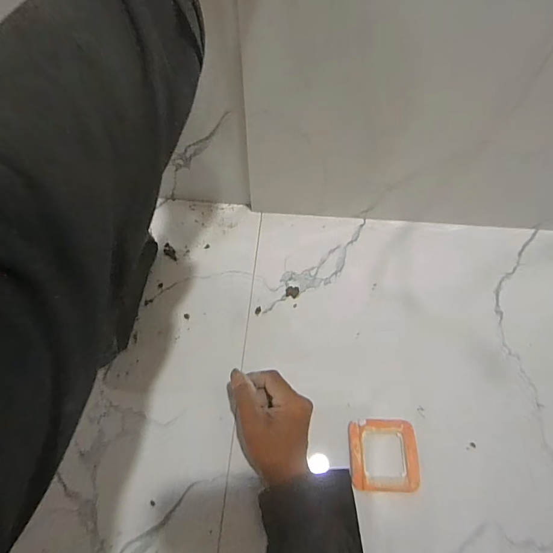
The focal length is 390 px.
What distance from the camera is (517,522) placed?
44.3cm

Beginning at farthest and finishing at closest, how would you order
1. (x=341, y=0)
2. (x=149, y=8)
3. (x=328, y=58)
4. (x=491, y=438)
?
(x=491, y=438), (x=328, y=58), (x=341, y=0), (x=149, y=8)

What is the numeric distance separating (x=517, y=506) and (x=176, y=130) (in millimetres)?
534

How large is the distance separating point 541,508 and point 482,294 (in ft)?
0.887

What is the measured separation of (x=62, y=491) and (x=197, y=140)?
45.6 centimetres

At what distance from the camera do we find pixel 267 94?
439 millimetres

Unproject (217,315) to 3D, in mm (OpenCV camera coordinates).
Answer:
(-83, 55, 551)

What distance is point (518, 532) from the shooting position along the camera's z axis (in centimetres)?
43.9

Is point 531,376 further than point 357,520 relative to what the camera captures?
Yes

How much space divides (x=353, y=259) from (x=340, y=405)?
21.5cm

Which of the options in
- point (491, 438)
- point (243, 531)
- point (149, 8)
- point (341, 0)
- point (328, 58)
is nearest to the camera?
point (149, 8)

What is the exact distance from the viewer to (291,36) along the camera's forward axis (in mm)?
382

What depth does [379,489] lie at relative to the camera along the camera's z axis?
454mm

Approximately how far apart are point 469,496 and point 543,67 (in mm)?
466

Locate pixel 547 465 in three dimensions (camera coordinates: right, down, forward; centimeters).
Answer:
(32.7, 22.8, 47.3)

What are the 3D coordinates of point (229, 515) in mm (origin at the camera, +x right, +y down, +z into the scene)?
(-53, 271, 445)

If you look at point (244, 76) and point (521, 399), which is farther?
point (521, 399)

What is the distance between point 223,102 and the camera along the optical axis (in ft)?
1.532

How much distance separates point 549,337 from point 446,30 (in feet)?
1.395

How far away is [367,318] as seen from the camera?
0.554m

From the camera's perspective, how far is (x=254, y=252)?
0.598 m

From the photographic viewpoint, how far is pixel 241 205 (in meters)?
0.642

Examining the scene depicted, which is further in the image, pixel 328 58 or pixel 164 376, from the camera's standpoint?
pixel 164 376
